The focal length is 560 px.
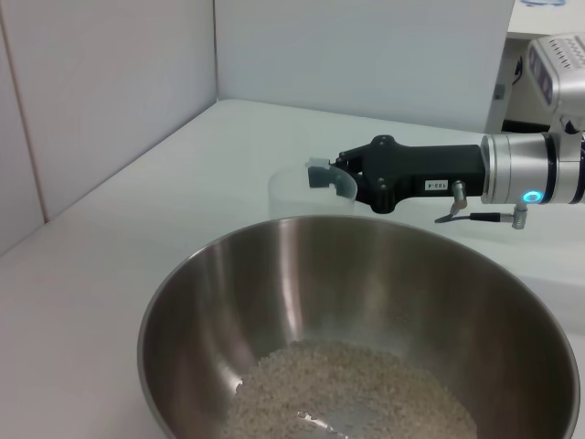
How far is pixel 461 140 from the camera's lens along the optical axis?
73.9cm

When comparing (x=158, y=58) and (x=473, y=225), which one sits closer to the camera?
(x=473, y=225)

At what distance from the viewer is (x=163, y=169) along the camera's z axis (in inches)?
25.51

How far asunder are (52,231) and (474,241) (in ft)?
1.310

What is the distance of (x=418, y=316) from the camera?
1.257 feet

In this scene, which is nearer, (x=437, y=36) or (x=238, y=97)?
(x=437, y=36)

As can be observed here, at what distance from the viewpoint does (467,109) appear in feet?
2.498

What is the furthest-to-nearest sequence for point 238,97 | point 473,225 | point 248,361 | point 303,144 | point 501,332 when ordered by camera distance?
point 238,97 > point 303,144 > point 473,225 > point 248,361 > point 501,332

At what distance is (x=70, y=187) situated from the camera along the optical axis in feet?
1.855

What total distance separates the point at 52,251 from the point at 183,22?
36.2 centimetres

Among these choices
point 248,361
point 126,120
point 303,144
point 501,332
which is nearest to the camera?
point 501,332

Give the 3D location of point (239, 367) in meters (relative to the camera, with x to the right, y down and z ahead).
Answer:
(-0.031, 0.096, 0.368)

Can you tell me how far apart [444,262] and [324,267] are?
0.083 meters

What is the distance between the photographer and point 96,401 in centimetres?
36.2

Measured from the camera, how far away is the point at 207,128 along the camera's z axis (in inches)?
29.81

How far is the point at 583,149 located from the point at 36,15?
1.475 feet

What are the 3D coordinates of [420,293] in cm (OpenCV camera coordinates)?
(9.2, 4.9, 38.3)

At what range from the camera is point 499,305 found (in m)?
0.337

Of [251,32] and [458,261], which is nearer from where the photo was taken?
[458,261]

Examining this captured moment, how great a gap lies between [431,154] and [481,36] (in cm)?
34.0

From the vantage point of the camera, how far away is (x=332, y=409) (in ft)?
1.159

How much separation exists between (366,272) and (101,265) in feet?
0.769

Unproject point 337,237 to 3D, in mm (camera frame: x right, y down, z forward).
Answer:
(37, 11, 399)
